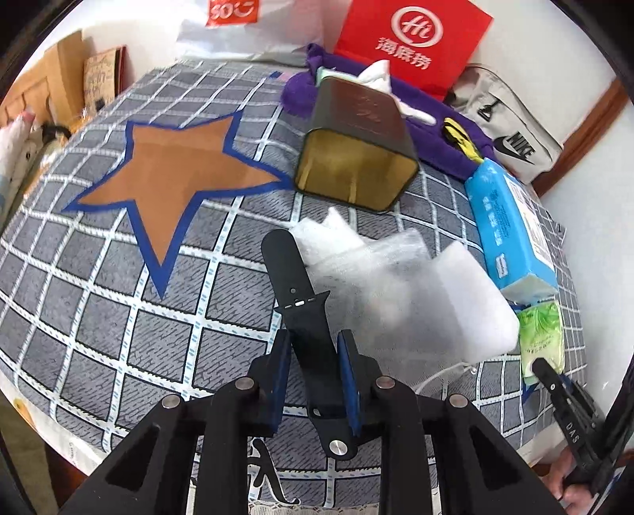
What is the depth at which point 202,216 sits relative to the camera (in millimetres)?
148

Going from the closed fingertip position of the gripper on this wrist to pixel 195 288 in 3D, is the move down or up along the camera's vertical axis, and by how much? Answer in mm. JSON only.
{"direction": "up", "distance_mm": 27}

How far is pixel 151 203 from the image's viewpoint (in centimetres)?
14.1

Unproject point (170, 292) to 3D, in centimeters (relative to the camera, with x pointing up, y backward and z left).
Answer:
(-1.0, -12.4, 8.2)

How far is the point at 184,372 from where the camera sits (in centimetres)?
11.0

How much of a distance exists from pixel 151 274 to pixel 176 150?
115 millimetres

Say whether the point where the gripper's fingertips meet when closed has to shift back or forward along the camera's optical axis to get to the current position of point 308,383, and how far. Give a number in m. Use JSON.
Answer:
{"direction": "back", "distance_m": 0.018}

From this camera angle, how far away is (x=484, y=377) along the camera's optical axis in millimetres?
158

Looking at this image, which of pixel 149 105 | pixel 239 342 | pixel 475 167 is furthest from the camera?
pixel 475 167

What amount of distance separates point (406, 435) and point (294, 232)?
0.427 feet

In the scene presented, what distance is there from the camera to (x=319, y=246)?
148 millimetres

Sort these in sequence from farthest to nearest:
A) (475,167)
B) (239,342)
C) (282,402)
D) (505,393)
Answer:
(475,167) → (505,393) → (239,342) → (282,402)

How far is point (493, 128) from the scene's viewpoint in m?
0.325

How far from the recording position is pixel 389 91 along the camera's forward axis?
23.0 cm

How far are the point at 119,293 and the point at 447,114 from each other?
1.753 feet

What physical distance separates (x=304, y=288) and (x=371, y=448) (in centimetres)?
10.6

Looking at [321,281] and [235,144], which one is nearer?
[321,281]

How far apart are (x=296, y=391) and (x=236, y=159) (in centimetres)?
17.4

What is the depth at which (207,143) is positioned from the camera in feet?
0.574

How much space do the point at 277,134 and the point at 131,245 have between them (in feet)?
0.514

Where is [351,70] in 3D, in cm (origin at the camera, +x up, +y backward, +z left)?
(34.6, -30.0, -6.4)

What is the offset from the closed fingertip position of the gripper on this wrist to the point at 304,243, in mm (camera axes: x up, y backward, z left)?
(54, -19, 5)

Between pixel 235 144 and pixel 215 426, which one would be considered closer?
pixel 215 426

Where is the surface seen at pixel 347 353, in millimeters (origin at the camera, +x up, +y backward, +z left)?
(-32, -95, -14)

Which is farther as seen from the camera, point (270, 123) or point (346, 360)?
point (270, 123)

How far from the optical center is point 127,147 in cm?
15.2

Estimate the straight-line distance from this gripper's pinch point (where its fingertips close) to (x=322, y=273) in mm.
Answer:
38
